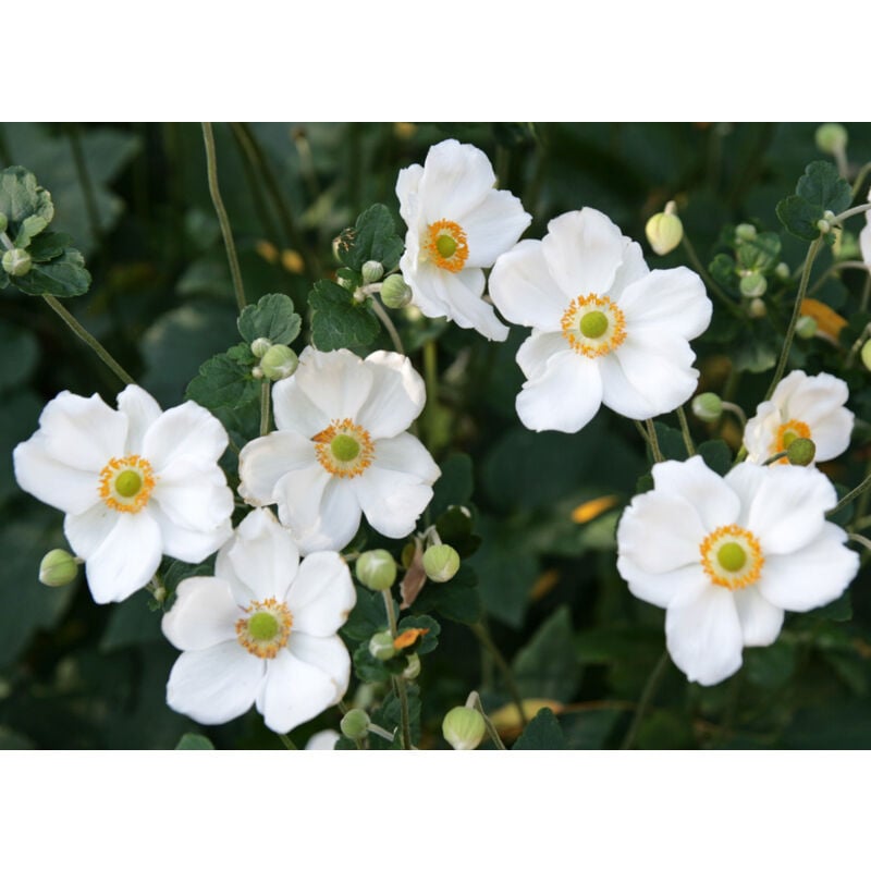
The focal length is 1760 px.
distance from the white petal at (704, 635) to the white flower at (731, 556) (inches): 1.0
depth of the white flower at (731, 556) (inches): 20.8
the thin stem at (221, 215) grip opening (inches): 0.1
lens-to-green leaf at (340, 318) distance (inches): 21.2
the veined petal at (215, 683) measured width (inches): 0.9
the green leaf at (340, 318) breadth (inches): 0.9
